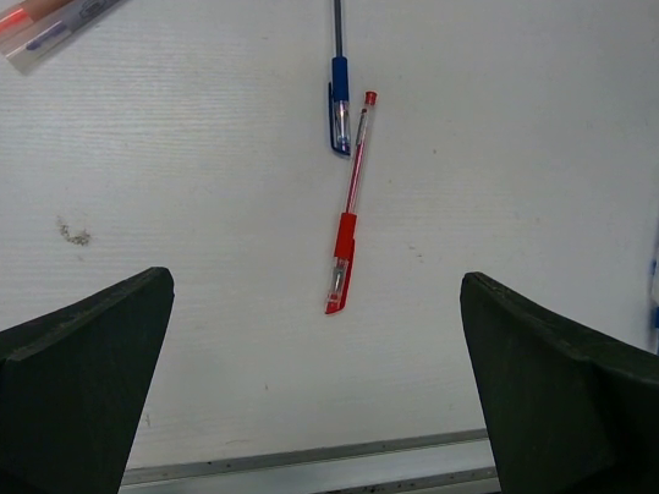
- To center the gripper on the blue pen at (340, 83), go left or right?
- Right.
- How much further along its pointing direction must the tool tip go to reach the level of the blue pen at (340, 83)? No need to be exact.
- 19cm.
